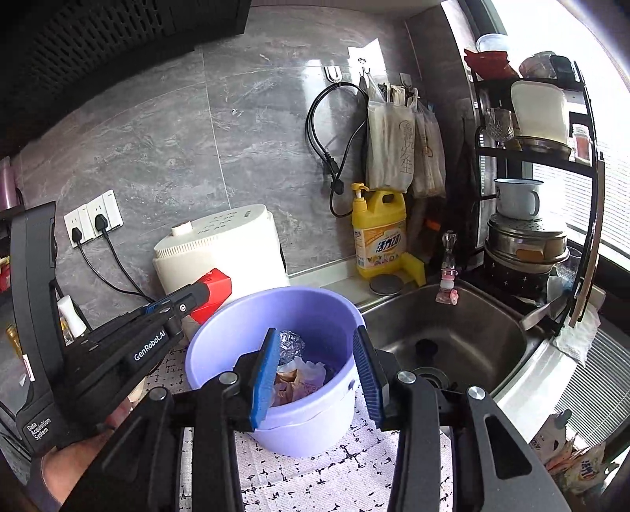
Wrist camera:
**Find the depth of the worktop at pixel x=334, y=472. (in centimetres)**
~22.3 centimetres.

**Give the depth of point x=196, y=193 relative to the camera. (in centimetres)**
~46.4 centimetres.

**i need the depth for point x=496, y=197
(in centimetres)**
~45.4 centimetres.

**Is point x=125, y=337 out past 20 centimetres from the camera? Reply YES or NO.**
NO.

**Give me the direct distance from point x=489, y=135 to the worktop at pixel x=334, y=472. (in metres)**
~0.690 metres.

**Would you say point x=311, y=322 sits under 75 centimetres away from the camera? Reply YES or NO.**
YES.

